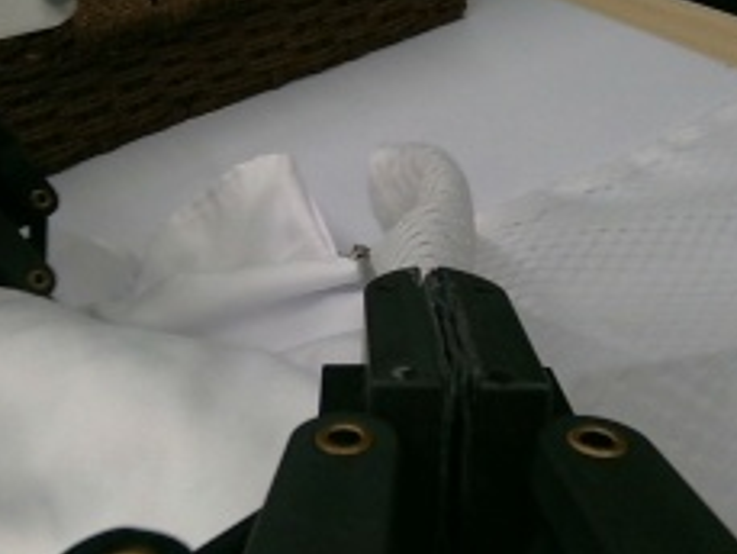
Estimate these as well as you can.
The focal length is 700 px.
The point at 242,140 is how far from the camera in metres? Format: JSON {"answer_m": 0.359}
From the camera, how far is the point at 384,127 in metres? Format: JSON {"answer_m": 0.354}
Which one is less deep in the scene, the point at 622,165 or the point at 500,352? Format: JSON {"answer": "point at 500,352"}
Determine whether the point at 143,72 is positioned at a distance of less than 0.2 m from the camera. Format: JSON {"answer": false}
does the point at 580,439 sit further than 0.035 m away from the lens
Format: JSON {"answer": true}
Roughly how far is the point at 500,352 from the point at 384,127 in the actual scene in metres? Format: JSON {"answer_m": 0.285}
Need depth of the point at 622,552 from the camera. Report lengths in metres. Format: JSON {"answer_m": 0.055}
